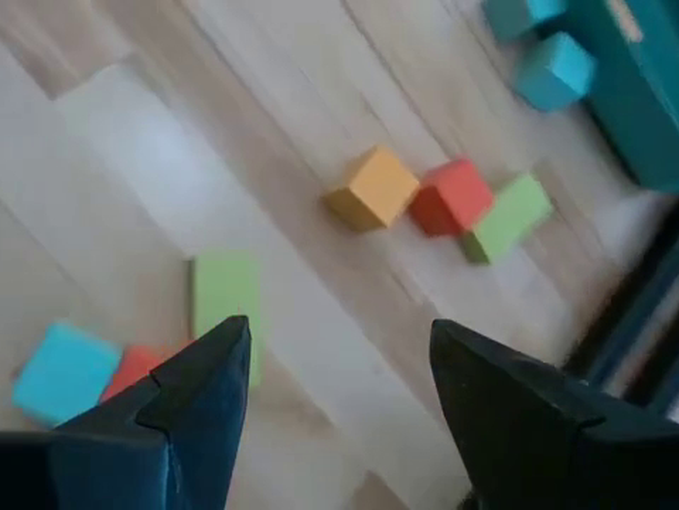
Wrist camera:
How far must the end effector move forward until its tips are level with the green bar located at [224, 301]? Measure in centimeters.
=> 9.9 cm
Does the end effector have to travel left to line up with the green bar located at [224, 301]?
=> yep
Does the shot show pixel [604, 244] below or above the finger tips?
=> above
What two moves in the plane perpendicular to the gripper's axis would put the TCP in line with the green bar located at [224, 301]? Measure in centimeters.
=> left by 4.7 cm and down by 3.9 cm
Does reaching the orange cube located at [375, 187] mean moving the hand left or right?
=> right
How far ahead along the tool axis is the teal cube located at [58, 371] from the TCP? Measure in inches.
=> 1.9 in
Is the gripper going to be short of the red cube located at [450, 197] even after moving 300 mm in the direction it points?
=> nope
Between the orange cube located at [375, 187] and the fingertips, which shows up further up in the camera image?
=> the orange cube located at [375, 187]
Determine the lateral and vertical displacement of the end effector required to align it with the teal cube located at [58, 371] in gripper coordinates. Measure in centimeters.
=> left by 10.2 cm and down by 4.4 cm
